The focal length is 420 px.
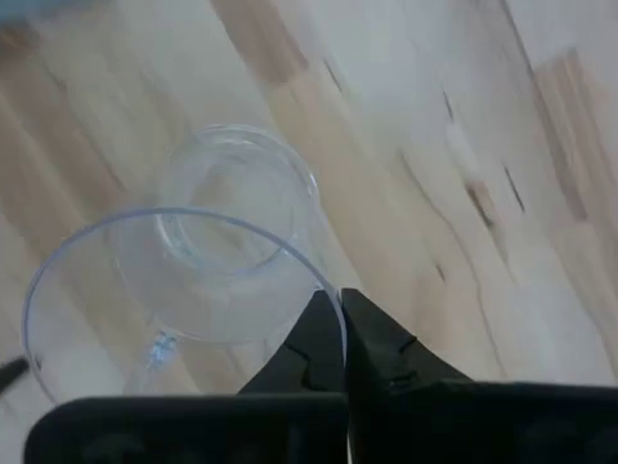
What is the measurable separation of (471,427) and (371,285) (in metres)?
0.219

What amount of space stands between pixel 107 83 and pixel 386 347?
225mm

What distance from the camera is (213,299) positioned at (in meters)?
0.191

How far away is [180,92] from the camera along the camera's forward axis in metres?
0.229

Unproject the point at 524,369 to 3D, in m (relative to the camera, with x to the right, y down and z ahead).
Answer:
(0.137, 0.088, 0.272)

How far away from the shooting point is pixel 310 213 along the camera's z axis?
9.70 inches

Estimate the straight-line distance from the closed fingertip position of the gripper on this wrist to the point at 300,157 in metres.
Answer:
0.143

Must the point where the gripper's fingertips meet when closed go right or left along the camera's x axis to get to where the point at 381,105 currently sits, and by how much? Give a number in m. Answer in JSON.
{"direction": "right", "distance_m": 0.034}

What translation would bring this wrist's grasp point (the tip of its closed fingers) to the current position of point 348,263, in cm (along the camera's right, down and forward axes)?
(1.8, 0.0, 14.5)

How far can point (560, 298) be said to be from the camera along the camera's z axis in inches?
10.18

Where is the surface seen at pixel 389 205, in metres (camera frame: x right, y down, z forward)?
(0.046, -0.015, 0.245)

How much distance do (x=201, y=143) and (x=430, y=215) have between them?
0.454 feet

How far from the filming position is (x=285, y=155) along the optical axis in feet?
0.780

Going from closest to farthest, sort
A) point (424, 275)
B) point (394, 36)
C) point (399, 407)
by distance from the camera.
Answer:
point (399, 407) → point (394, 36) → point (424, 275)

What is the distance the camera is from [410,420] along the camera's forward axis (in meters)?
0.056

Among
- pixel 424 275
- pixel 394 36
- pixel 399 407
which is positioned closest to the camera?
pixel 399 407

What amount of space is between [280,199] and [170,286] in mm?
82

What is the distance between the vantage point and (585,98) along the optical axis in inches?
8.97

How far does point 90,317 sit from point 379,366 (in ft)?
0.835

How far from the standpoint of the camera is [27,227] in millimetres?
251

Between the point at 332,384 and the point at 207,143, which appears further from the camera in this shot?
the point at 207,143

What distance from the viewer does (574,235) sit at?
0.248 metres

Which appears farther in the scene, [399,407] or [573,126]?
[573,126]

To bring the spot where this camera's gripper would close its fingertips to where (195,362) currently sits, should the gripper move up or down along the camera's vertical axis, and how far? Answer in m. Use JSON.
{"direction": "down", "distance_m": 0.068}

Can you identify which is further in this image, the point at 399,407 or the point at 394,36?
the point at 394,36

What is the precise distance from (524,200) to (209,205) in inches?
7.13

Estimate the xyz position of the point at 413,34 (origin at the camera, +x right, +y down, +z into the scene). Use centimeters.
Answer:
(5.4, -10.3, 22.0)
